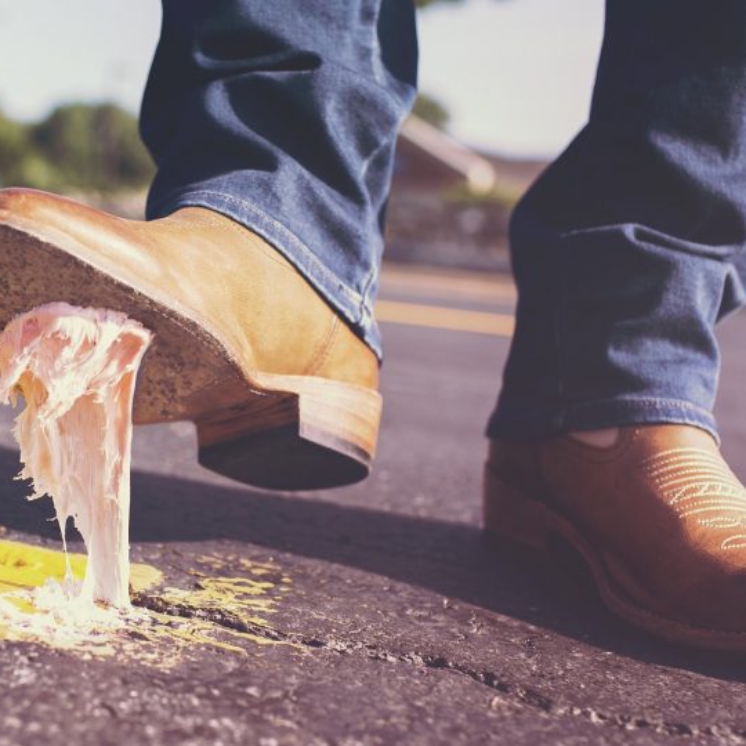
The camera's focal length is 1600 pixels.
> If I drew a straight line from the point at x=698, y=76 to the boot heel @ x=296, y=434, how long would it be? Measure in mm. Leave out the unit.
304
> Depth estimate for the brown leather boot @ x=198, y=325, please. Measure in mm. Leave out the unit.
798
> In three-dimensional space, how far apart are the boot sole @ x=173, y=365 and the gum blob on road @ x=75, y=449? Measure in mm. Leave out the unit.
66
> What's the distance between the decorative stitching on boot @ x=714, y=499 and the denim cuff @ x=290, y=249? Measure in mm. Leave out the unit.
274
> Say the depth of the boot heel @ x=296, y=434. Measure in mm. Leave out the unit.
882
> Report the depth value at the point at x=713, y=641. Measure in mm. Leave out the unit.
847
